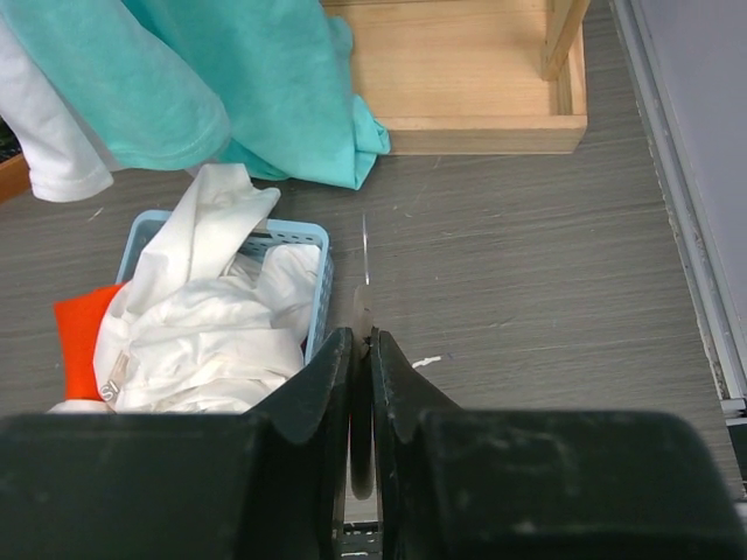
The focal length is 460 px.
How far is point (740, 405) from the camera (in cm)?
44.5
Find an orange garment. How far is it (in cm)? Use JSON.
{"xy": [78, 315], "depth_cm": 41.9}
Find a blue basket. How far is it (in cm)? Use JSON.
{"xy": [281, 232], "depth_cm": 45.4}
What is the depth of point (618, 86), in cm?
53.9
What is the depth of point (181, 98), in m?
0.279
